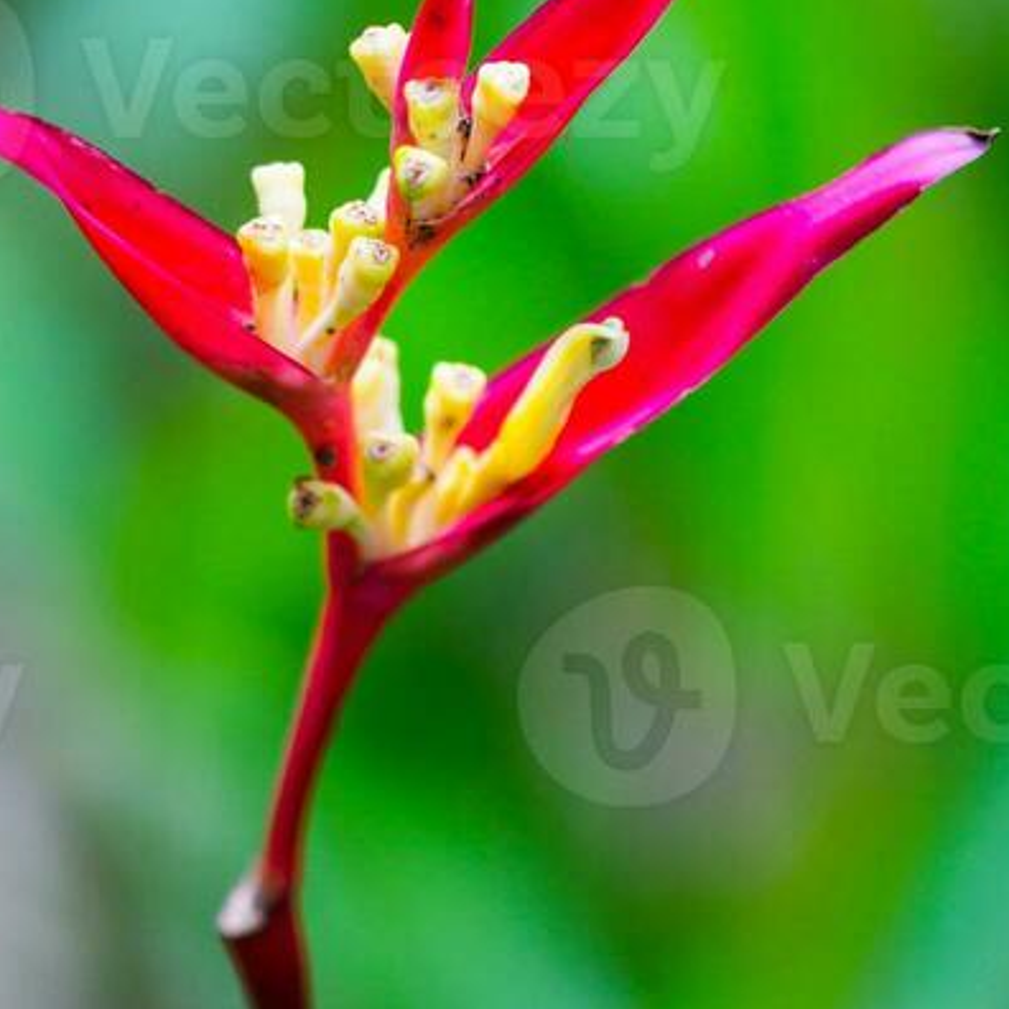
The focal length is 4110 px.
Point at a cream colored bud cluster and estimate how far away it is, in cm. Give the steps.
Location: (436, 452)
Opposite edges: (304, 526), (628, 337)
Size in the image = sqrt((628 - 304)**2 + (526 - 337)**2) = 375 px
Physical size ~ 4.7 cm
Distance from the camera = focal length * physical size / size in the image = 4110 * 4.7 / 375 = 51.5 cm
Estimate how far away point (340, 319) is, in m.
0.50
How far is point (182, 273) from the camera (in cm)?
50.1
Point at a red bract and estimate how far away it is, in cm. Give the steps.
Location: (684, 332)
Opposite edges: (373, 582), (974, 128)
Size in the image = sqrt((974 - 373)**2 + (582 - 128)**2) = 753 px
Physical size ~ 9.2 cm
Distance from the camera = focal length * physical size / size in the image = 4110 * 9.2 / 753 = 50.2 cm
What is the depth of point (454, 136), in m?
0.50
